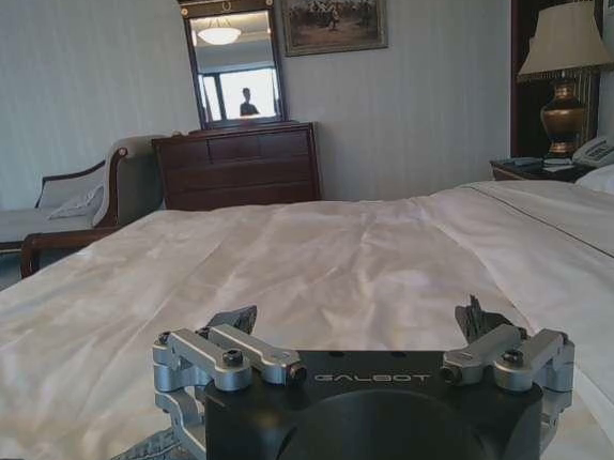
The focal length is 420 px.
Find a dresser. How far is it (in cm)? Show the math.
Position in the image: (258, 164)
Edges: (162, 175), (316, 160)
Apparent span = √((316 − 162)² + (175 − 160)²) = 155 px
Real span ≈ 113.0 cm
Distance = focal length × real span ÷ apparent span = 420 × 113.0 ÷ 155 = 306.2 cm
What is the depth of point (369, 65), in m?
3.296
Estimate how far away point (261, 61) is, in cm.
326.5
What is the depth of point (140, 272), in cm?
94.9
